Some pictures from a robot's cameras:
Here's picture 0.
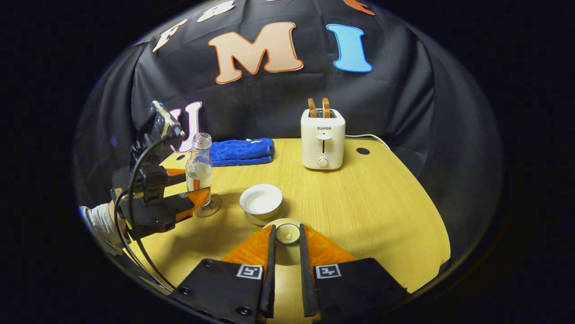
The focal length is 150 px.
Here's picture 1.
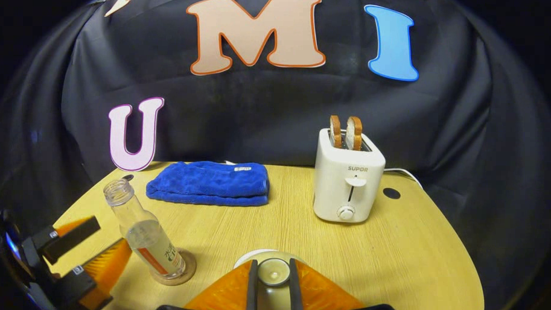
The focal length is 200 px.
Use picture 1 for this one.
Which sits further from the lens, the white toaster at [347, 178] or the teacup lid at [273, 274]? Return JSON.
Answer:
{"answer": "white toaster"}
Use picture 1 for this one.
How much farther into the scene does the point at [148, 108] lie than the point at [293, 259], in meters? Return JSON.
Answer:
{"answer_m": 0.470}
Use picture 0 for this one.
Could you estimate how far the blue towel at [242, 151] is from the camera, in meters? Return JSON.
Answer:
{"answer_m": 0.546}
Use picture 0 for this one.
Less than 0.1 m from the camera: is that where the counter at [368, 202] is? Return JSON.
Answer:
{"answer": false}
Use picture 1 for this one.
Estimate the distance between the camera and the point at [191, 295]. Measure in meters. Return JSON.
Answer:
{"answer_m": 0.199}
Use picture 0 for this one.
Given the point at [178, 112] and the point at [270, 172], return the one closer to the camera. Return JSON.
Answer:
{"answer": "point at [270, 172]"}
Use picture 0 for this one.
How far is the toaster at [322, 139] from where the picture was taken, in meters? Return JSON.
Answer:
{"answer_m": 0.361}
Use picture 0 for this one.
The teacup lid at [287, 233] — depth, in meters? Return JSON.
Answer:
{"answer_m": 0.128}
